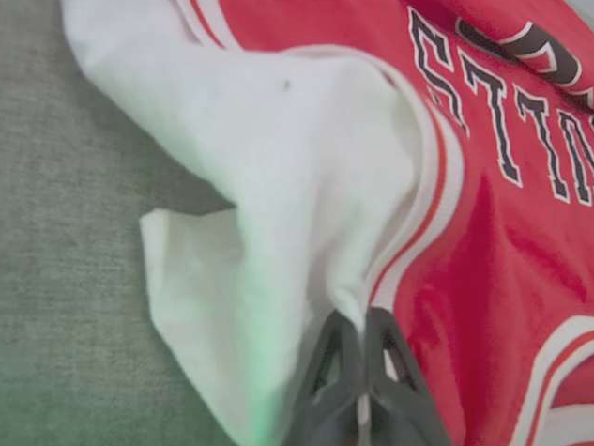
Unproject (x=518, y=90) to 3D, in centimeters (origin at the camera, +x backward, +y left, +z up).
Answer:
(-23.0, -11.4, 6.9)

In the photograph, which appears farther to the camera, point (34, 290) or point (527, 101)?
point (527, 101)

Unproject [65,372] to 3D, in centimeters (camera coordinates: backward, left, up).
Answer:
(-11.8, 5.6, -3.6)

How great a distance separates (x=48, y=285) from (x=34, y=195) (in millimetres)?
26

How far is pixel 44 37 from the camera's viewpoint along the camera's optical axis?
160 millimetres

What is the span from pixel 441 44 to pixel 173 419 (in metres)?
0.191

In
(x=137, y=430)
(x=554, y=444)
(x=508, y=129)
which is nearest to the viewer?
(x=137, y=430)

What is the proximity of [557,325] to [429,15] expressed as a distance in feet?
0.497

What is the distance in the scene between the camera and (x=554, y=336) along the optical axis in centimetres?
16.3

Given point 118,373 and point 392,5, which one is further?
point 392,5

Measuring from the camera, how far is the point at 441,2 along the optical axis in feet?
0.695

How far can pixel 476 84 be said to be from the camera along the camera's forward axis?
21.3 cm

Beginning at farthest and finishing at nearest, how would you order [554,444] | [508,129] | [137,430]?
1. [508,129]
2. [554,444]
3. [137,430]

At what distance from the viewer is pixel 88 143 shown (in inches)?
5.77

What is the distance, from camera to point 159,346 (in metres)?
0.128

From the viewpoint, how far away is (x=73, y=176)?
14.0 cm

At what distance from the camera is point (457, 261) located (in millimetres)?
146

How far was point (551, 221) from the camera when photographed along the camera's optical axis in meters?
0.196

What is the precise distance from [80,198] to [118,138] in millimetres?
24

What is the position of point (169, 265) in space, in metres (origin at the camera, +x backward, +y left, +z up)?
(-0.128, 0.033, -0.011)

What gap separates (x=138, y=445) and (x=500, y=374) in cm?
10.4

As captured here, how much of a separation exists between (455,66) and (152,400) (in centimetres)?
18.6

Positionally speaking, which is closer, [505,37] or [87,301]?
[87,301]
